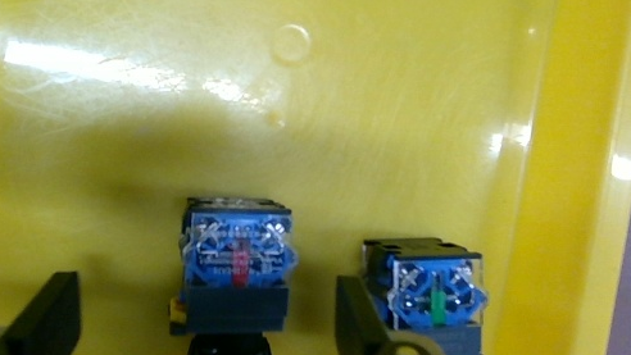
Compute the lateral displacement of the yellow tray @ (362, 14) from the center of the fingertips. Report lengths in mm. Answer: Right: 57 mm
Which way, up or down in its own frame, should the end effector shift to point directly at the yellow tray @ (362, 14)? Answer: Up
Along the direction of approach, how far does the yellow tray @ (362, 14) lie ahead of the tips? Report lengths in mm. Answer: 40 mm
